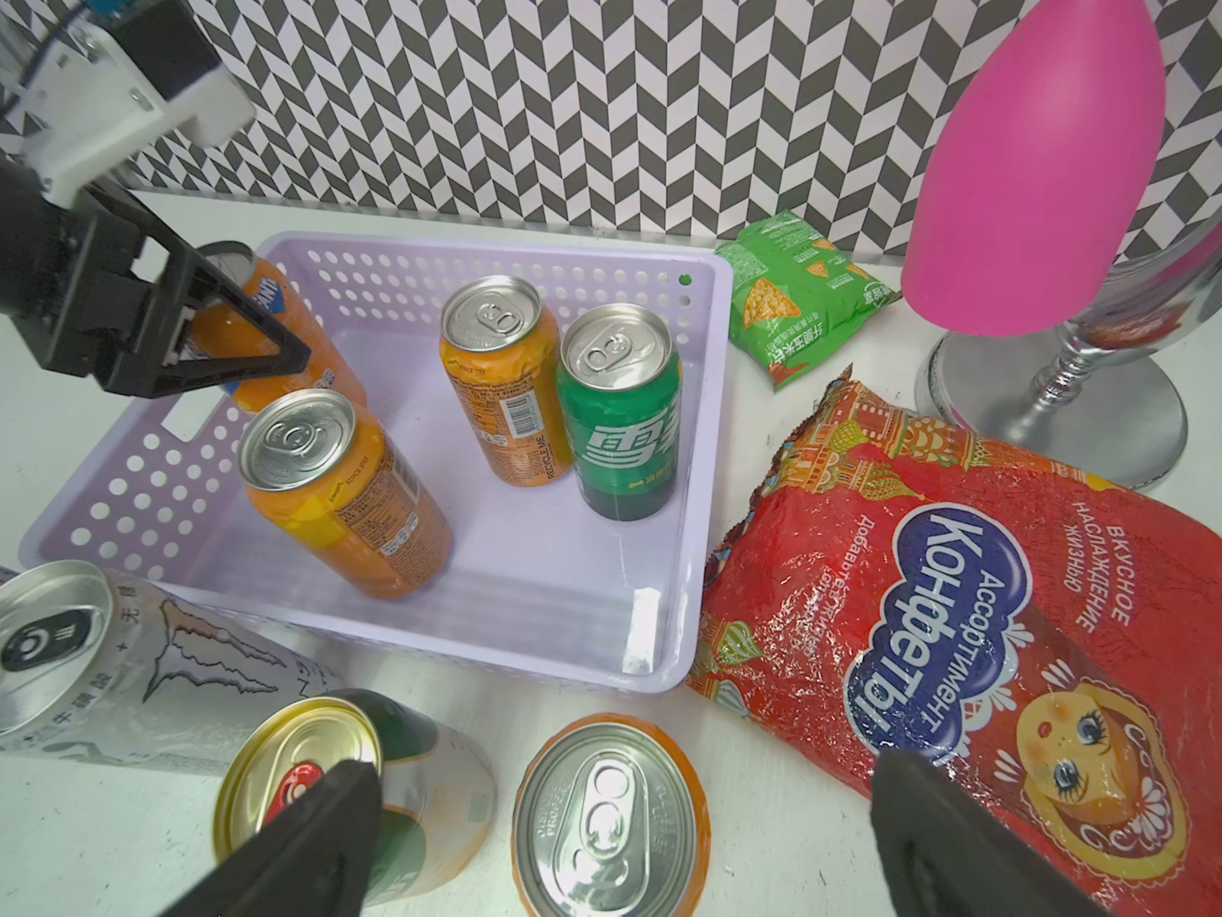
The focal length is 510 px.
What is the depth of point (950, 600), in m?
0.246
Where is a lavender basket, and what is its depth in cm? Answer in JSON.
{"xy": [563, 594], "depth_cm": 30.7}
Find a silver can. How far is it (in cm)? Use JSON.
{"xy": [94, 670], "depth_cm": 16.0}
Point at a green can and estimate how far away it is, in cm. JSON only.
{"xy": [619, 380], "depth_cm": 24.0}
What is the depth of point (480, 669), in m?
0.291
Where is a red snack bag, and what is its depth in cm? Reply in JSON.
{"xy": [955, 603], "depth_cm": 24.6}
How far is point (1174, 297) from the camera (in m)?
0.249
